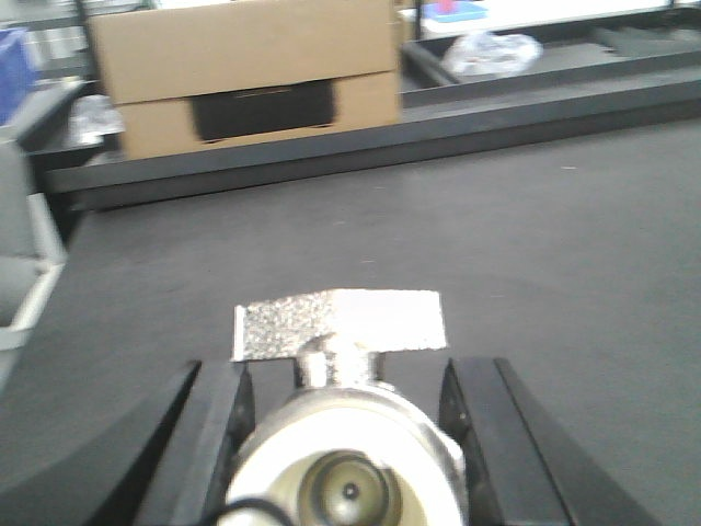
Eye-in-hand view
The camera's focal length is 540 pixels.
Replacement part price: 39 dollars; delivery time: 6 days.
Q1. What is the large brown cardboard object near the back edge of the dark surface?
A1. Box

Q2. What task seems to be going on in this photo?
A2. Gripping a metal part

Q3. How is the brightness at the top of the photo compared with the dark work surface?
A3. The top of the photo is much brighter, with some areas washed out to white.

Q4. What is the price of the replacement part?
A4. The replacement part costs 39 dollars.

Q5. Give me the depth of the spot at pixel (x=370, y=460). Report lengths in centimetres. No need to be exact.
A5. 9 centimetres

